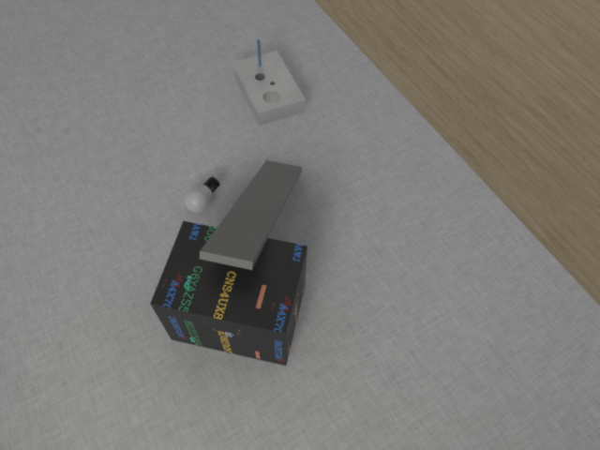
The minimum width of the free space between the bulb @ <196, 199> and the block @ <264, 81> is 4.7 inches.
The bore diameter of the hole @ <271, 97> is 1.0 inches.
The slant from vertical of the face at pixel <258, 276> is 90 deg.
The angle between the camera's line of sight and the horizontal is 59 deg.
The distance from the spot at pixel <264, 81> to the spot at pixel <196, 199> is 8.7 inches.
